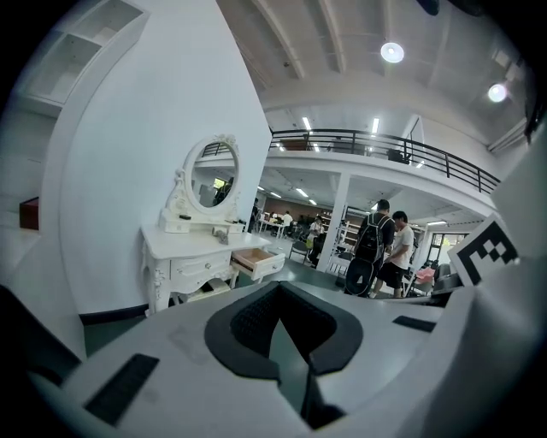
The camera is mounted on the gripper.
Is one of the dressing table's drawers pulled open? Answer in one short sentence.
Yes, one of its drawers is pulled open.
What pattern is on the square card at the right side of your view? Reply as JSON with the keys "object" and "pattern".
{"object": "square card", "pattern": "black and white blocky marker"}
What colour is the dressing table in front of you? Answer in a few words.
White or off-white
What's the depth of point <364, 157> in this frame, in m?
2.38 m
